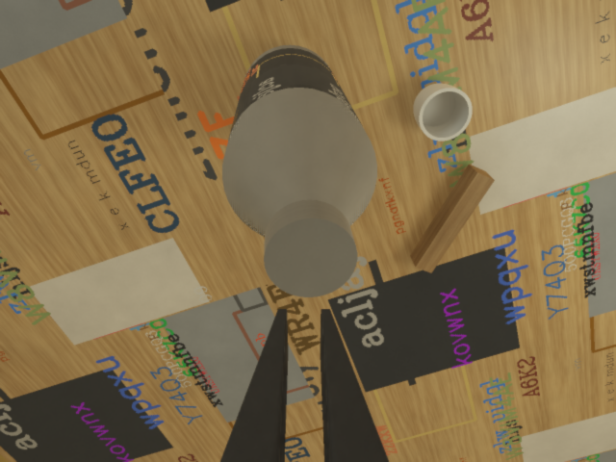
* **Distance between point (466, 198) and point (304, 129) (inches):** 9.0
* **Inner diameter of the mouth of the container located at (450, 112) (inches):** 1.3
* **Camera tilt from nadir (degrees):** 30
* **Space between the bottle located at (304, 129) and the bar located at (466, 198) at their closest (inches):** 4.7
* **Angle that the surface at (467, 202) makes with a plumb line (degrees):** 90
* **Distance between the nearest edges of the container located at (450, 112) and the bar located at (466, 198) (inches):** 1.5
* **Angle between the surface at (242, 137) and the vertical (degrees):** 26
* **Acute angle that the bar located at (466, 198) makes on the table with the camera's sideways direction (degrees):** 66
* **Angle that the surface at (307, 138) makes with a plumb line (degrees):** 26
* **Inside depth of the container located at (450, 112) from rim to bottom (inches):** 0.9
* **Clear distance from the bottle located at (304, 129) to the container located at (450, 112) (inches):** 2.2
